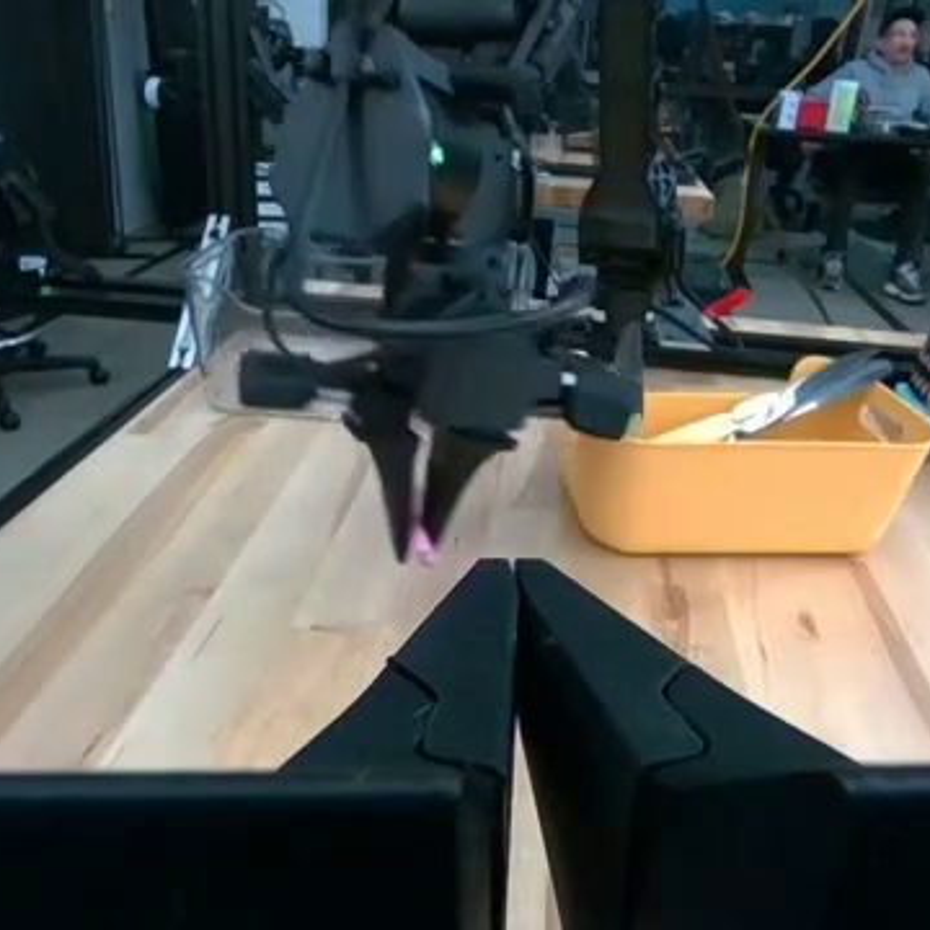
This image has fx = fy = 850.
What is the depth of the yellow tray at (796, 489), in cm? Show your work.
Actual size: about 18.9 cm
Opposite edges: (576, 515), (923, 459)
Size in the image = sqrt((923 - 576)^2 + (515 - 459)^2) = 351 px
Depth = focal length * actual size / size in the image = 850 * 18.9 / 351 = 45.8 cm
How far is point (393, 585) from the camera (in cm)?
44.3
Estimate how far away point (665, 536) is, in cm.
47.3
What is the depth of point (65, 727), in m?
0.342
